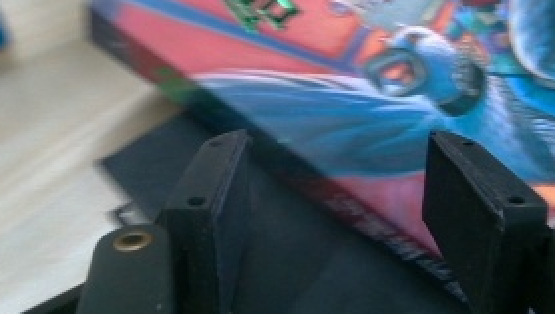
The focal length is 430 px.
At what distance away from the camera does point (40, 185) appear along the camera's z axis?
0.152m

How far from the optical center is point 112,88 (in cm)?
17.7

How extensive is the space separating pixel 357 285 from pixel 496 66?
97 millimetres

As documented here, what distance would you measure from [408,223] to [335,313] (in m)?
0.031

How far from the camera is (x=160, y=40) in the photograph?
0.430ft

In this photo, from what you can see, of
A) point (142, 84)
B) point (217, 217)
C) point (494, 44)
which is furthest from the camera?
point (142, 84)

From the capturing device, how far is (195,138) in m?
0.131

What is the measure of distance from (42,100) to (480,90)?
16.2 centimetres

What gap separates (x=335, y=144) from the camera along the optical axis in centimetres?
12.6

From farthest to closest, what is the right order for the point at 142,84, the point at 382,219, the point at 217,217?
1. the point at 142,84
2. the point at 382,219
3. the point at 217,217

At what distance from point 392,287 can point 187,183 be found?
0.070 metres

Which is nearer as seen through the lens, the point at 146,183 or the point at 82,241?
the point at 146,183

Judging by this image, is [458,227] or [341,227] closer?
[458,227]

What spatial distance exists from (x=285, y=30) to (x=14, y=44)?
11.5 centimetres

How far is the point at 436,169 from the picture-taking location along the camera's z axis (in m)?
0.089

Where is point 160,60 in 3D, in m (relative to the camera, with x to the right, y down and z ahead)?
(-0.035, -0.029, 0.131)

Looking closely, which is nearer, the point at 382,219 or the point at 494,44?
the point at 382,219

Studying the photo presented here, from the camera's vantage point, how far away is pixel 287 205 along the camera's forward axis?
4.95 inches

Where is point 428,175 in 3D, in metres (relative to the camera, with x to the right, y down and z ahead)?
(0.033, 0.004, 0.093)

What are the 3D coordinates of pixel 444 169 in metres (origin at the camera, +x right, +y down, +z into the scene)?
(0.034, 0.003, 0.085)

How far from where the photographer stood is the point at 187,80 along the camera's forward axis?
0.129 m

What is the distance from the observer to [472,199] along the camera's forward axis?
0.074m

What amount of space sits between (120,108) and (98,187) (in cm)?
3.5
